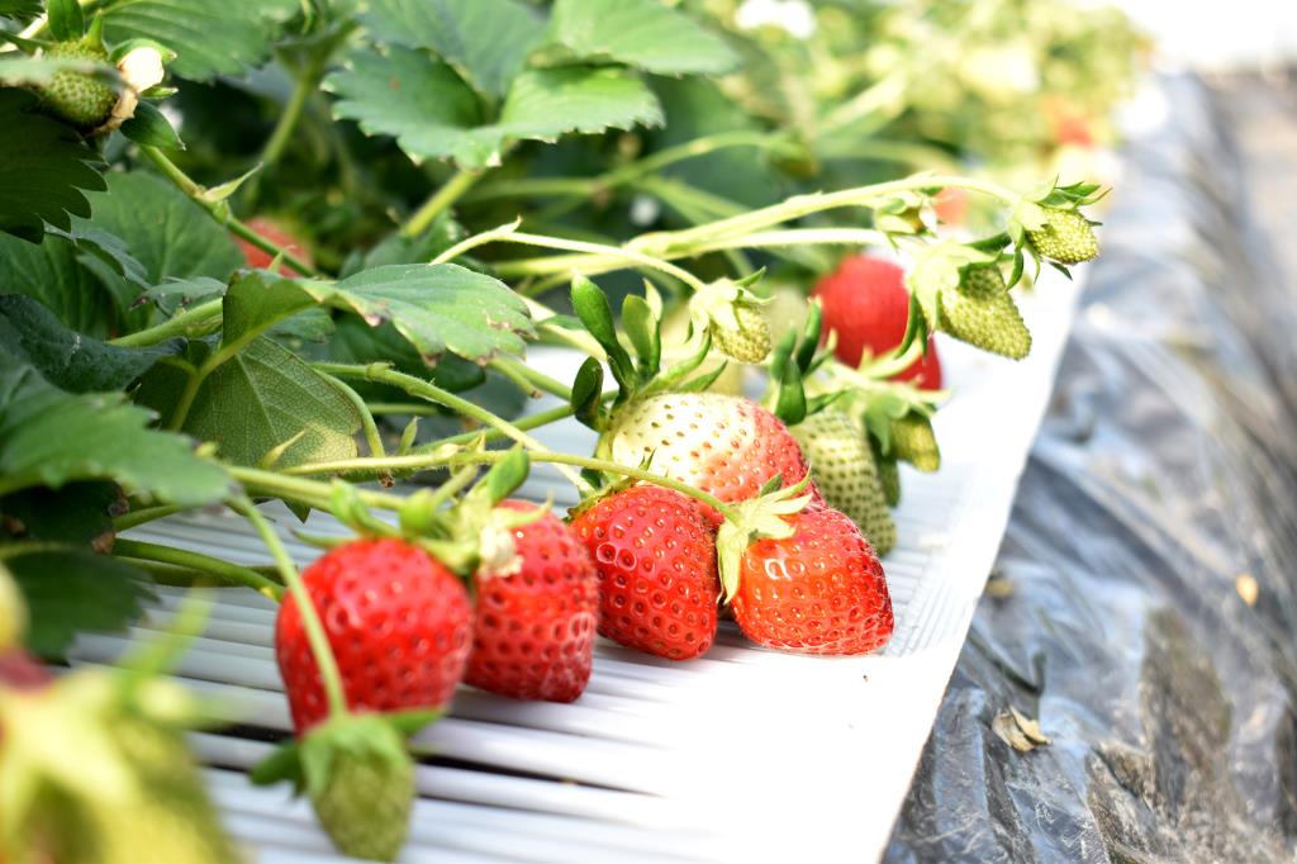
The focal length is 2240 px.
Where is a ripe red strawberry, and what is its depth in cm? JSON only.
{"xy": [537, 615], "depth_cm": 43.8}
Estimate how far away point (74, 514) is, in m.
0.446
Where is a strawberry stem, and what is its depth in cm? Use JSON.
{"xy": [498, 454], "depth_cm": 45.7}
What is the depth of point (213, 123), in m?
0.848
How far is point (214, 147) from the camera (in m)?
0.855
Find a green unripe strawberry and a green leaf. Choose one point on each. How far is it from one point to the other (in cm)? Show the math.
Green unripe strawberry: at (360, 786), depth ≈ 38.3 cm
Green leaf: at (461, 117), depth ≈ 65.1 cm
Gap across the image ≈ 15.2 cm
Depth gap = 65.1 - 38.3 = 26.8 cm
Total distance = sqrt(gap across the image^2 + depth gap^2) = sqrt(15.2^2 + 26.8^2) = 30.8 cm
